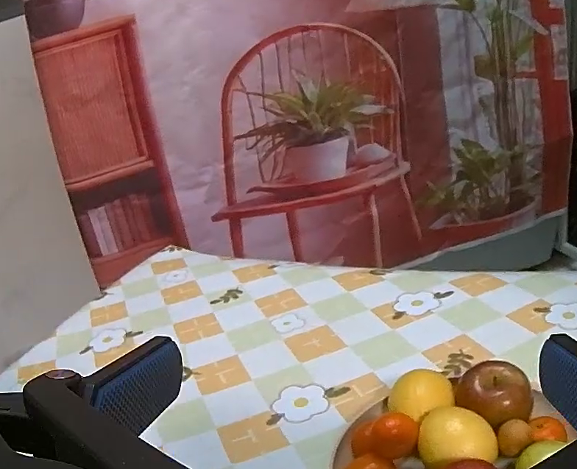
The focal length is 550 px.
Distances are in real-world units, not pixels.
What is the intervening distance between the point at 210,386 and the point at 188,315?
0.163 meters

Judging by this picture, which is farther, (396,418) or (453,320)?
(453,320)

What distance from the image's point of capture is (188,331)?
66.8 centimetres

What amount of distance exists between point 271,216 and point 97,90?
44.7 centimetres

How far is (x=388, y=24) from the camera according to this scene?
1.098 metres

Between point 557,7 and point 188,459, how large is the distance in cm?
130.8

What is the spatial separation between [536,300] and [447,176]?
2.378 ft

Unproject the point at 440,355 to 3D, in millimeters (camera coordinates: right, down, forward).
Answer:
(152, 124, 535)

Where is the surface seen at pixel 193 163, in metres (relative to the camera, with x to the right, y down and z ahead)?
(-0.192, -0.140, 1.084)

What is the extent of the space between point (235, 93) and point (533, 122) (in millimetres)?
760

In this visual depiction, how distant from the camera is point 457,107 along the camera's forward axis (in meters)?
1.214

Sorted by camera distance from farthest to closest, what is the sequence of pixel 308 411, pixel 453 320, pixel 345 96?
pixel 345 96
pixel 453 320
pixel 308 411

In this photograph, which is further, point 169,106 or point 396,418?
point 169,106

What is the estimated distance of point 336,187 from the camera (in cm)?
119.3

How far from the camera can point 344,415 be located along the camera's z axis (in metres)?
0.482

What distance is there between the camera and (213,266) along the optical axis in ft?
2.726

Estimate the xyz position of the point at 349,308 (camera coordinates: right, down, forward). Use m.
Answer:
(0.072, 0.088, 0.654)

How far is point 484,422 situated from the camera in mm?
363

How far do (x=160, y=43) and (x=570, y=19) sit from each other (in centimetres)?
107.1

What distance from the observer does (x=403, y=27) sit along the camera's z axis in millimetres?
1111

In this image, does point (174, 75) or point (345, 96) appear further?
point (345, 96)

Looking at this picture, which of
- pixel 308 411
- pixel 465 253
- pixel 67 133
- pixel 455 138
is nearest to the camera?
pixel 308 411

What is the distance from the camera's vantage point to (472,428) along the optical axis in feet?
1.167
